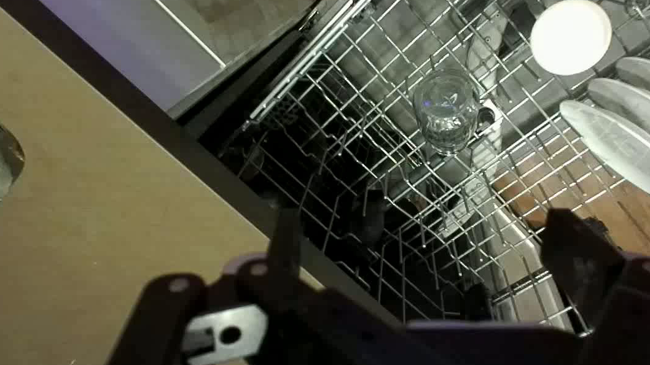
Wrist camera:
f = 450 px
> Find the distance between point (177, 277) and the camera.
10.8 cm
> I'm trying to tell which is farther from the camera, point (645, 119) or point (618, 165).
point (618, 165)
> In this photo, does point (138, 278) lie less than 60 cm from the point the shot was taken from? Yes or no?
yes
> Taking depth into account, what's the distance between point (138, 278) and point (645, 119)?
57.1 cm
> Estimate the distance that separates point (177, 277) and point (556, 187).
71.5 cm
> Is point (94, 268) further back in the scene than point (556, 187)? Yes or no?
no
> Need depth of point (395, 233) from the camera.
77.5 cm
